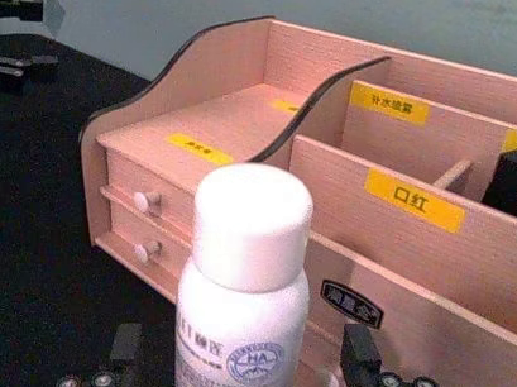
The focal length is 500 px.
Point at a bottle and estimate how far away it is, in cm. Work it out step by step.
Position in the image: (243, 290)
Opposite edges: (178, 304), (308, 308)
Span in pixels = √((308 - 178)² + (308 - 304)²) = 130 px
Real span ≈ 4.1 cm
Distance = focal length × real span / span in pixels = 500 × 4.1 / 130 = 15.8 cm
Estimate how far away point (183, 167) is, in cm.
28.9
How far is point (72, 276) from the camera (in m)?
0.325
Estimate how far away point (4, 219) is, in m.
0.376
